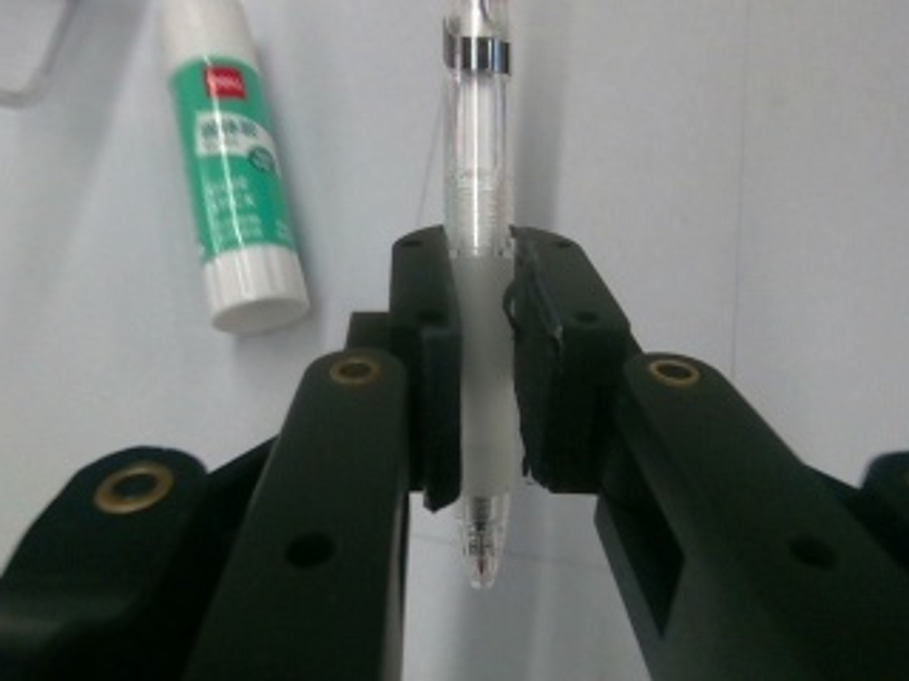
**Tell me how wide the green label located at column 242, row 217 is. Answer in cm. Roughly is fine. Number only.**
2

